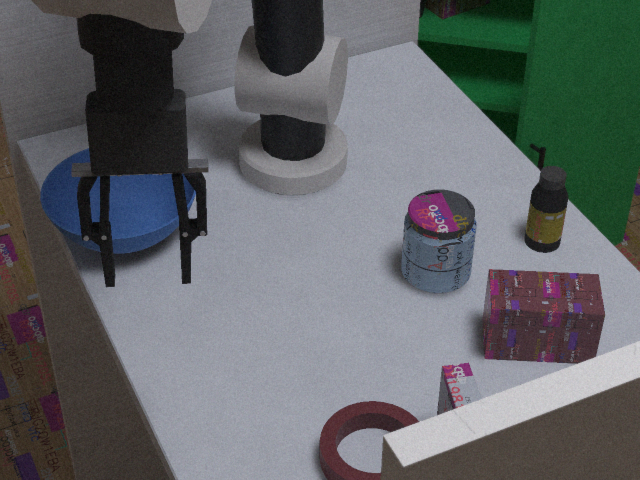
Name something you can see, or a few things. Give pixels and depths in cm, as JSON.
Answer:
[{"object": "box", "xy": [542, 316], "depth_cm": 126.9}, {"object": "bottle", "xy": [547, 211], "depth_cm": 140.8}]

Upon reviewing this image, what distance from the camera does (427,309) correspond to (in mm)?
1376

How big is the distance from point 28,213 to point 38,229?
0.112ft

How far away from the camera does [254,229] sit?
58.25 inches

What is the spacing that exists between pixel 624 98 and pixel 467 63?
0.420 m

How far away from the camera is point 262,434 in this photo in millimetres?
1237

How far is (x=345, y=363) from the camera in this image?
4.305ft

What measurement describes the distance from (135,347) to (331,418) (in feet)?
0.809

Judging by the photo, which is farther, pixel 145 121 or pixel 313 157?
pixel 313 157

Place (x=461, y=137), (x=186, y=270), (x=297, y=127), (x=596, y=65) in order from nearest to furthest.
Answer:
1. (x=186, y=270)
2. (x=297, y=127)
3. (x=461, y=137)
4. (x=596, y=65)

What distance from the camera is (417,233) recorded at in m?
1.351

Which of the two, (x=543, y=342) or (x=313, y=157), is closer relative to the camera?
(x=543, y=342)

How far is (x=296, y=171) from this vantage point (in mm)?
1510

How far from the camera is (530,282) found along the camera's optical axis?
51.09 inches

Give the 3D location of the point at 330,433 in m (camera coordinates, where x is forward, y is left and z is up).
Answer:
(1.208, -0.010, -0.193)

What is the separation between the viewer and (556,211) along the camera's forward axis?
55.45 inches

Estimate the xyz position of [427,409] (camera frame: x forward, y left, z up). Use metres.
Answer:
(1.263, -0.112, -0.176)

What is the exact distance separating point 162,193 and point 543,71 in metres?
0.933
